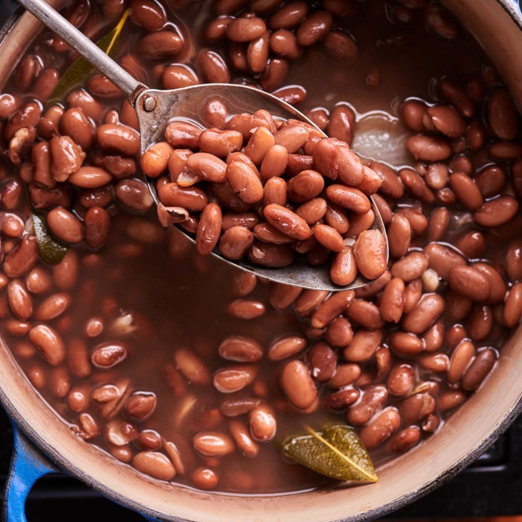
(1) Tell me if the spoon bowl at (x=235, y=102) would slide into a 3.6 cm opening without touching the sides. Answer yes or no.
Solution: No.
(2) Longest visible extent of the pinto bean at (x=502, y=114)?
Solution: About 1.8 cm.
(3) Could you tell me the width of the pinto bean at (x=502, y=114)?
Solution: About 1.0 cm.
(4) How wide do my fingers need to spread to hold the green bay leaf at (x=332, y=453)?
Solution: About 1.9 cm.
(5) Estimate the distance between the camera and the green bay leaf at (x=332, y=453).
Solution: About 37.8 cm.
